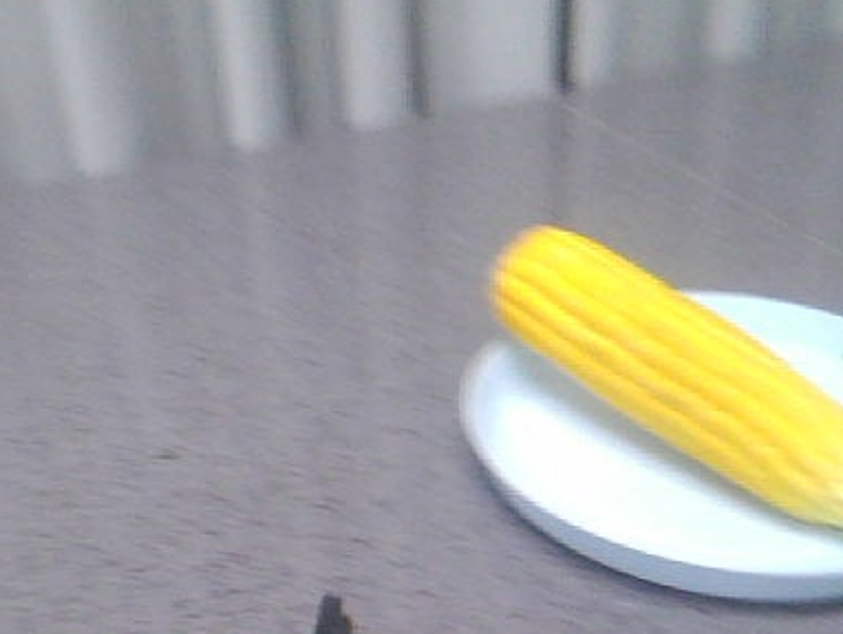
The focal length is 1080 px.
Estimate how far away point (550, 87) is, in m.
0.790
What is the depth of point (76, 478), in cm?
42.3
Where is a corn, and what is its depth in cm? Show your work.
Pixel: (676, 367)
Edge pixels: (685, 452), (758, 344)
Size in the image = sqrt((758 - 685)^2 + (452 - 344)^2) = 130 px
Physical size ≈ 4.4 cm
Distance = focal length * physical size / size in the image = 1080 * 4.4 / 130 = 36.6 cm
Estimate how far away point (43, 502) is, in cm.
41.2
